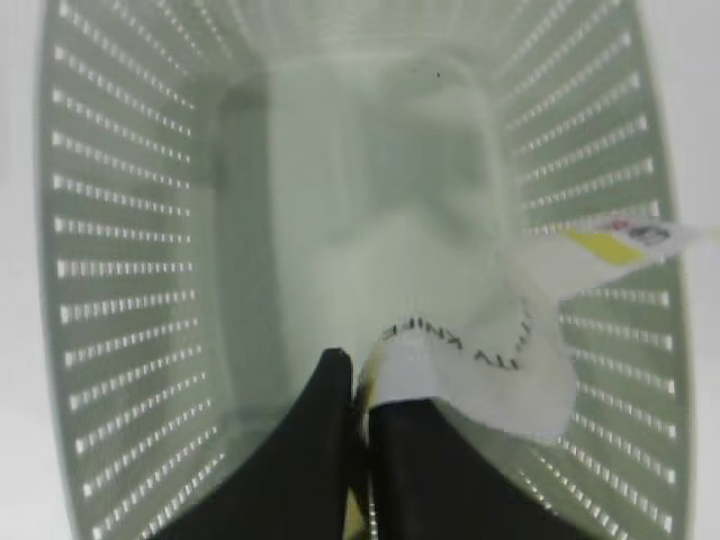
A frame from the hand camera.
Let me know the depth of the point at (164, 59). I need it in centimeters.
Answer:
19.4 cm
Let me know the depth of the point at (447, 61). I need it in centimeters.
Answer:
21.6 cm
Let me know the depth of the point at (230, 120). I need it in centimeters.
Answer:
21.9 cm
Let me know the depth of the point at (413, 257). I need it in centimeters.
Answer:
21.7 cm
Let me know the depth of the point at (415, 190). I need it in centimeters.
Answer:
21.8 cm
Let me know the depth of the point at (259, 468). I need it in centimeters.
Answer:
7.4 cm
